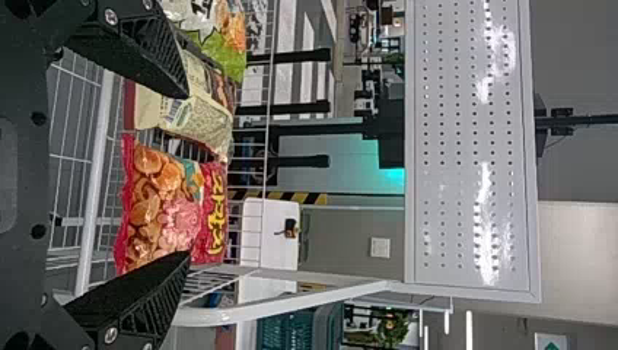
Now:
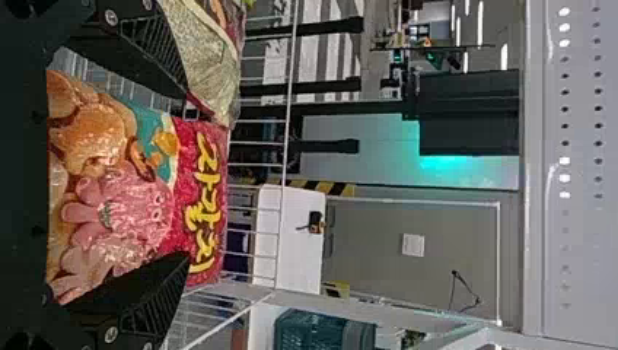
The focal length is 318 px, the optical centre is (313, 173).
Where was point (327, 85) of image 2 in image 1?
[301, 106]
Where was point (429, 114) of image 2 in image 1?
[387, 134]
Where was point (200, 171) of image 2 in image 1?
[214, 193]
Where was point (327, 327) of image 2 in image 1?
[301, 313]
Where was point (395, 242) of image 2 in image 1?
[364, 245]
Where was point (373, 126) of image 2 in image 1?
[343, 141]
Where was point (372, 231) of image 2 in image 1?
[343, 235]
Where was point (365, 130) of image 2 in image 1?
[333, 147]
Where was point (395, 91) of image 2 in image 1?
[368, 102]
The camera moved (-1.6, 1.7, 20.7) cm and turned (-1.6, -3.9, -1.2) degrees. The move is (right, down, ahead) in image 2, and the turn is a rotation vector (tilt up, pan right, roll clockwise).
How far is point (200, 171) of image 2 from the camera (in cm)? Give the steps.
Match in image 1: (214, 193)
Lens distortion: small
With the camera's turn undone = (214, 193) rotated by (1.6, 3.9, 1.2) degrees = (237, 182)
Parallax in x = 237 - 200 = 37 px
Pixels from centre = 237 - 313 = -76 px
Depth = (focal length * move right - pixels from centre * move ahead) / parallax = (318 * (-1.6) - (-76) * 20.7) / 37 = (-508.8 - (-1573.2)) / 37 = 1064.4 / 37 = 28.8 cm
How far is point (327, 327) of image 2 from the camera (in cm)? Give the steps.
Match in image 1: (301, 313)
Lens distortion: small
With the camera's turn undone = (301, 313) rotated by (1.6, 3.9, 1.2) degrees = (320, 302)
Parallax in y = 302 - 327 = -25 px
Pixels from centre = 302 - 173 = 129 px
Depth = (focal length * move down - pixels from centre * move ahead) / parallax = (318 * 1.7 - 129 * 20.7) / (-25) = (540.6 - 2670.3) / (-25) = -2129.7 / (-25) = 85.2 cm
